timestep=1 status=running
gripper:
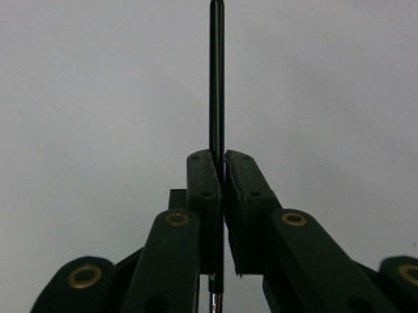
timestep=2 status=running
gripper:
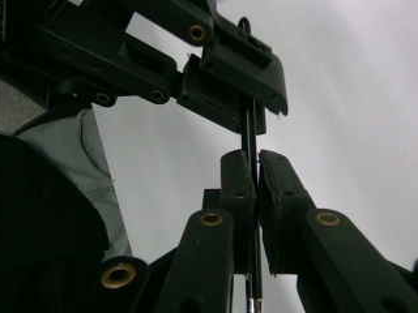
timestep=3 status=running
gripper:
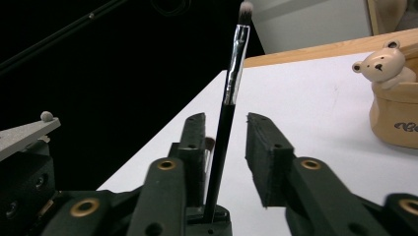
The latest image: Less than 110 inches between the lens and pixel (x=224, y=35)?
yes
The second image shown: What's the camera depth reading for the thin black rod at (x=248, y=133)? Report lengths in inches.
3.9 inches
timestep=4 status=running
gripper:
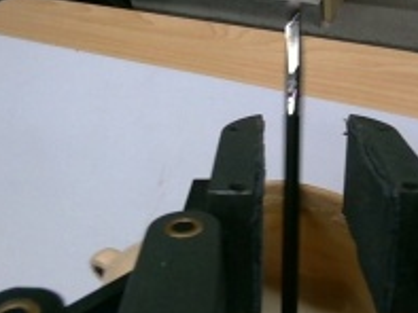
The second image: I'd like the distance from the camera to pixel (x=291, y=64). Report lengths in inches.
8.1 inches
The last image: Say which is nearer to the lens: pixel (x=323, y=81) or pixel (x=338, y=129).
pixel (x=338, y=129)
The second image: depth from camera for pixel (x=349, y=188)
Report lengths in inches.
7.0 inches
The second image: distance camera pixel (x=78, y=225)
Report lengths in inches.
12.0 inches
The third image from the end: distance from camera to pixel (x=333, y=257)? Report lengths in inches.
2.1 inches
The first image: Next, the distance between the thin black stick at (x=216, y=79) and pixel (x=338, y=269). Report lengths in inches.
2.5 inches
